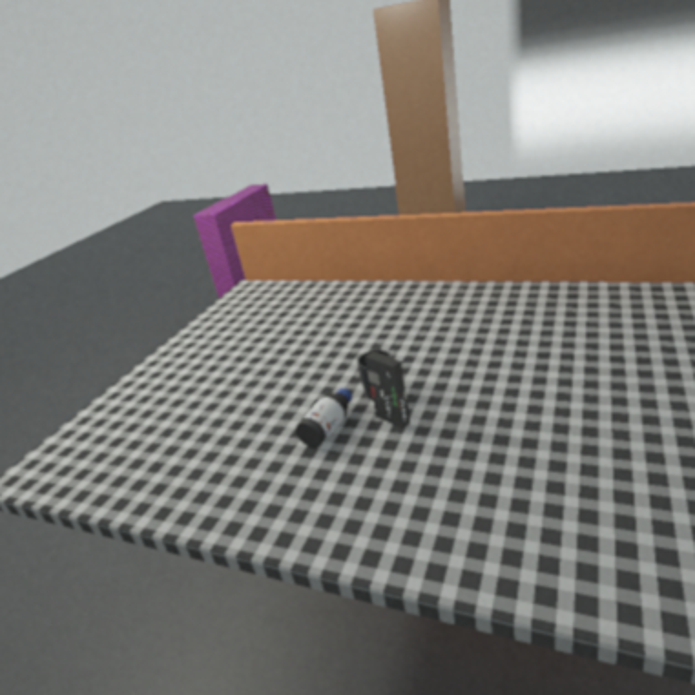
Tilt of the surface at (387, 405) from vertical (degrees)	0°
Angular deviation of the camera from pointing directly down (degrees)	61°
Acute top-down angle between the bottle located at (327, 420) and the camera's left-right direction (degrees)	59°
